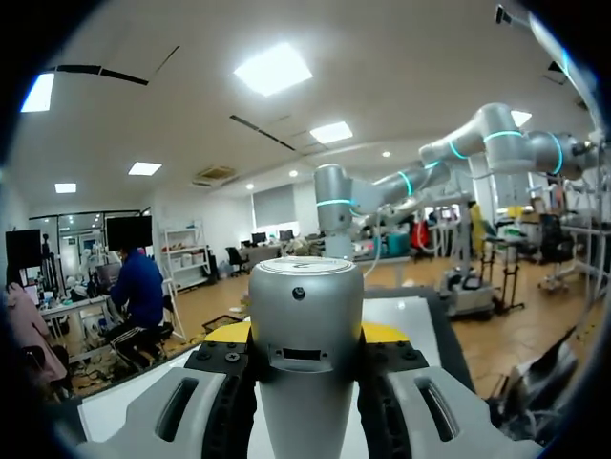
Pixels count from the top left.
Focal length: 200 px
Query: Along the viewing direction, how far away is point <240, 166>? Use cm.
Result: 413.5 centimeters
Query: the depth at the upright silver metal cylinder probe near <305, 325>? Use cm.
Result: 6.9 centimeters
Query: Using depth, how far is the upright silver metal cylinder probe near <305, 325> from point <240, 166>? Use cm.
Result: 463.7 centimeters
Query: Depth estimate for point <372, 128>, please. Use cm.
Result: 307.0 centimeters
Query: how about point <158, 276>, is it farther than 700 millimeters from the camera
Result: Yes
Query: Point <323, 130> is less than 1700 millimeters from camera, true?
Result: No
